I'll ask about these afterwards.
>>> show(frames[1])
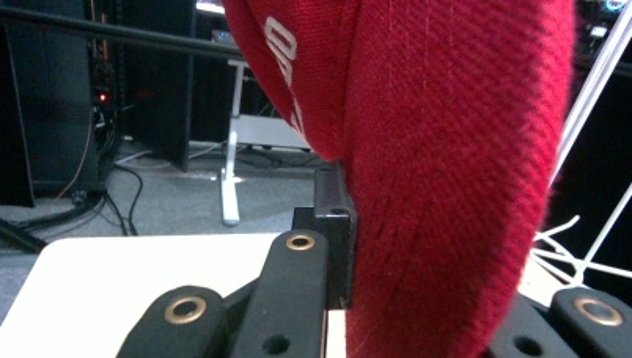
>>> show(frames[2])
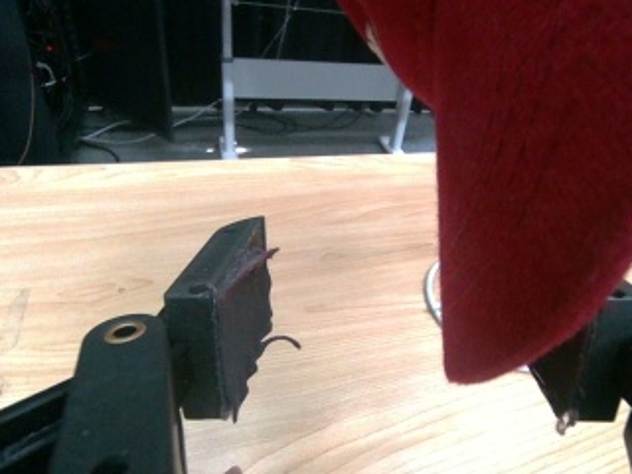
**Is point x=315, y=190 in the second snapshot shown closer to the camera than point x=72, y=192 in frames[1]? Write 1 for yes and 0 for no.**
1

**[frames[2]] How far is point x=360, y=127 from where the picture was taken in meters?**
2.14

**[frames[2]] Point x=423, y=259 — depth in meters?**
0.39

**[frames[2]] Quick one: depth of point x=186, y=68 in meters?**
1.89

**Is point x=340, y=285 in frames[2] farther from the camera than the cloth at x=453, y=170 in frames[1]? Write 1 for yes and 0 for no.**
1

